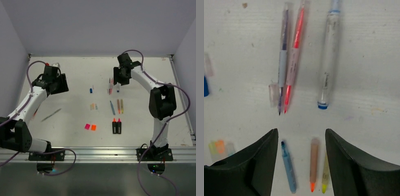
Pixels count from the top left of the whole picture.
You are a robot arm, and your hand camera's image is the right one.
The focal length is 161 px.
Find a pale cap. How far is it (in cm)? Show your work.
Pixel: (207, 64)
Edge pixels: (204, 52), (209, 77)
Apparent size = √((209 - 204)² + (77 - 52)²) = 25 px
Actual size ≈ 3.6 cm
Depth = focal length × actual size / apparent size = 161 × 3.6 / 25 = 23.2 cm
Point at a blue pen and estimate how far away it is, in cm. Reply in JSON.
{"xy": [288, 167], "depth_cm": 26.4}
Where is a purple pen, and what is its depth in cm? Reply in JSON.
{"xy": [283, 57], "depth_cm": 20.1}
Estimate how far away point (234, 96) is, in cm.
24.4
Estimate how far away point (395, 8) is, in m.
0.17
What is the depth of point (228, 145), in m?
0.28
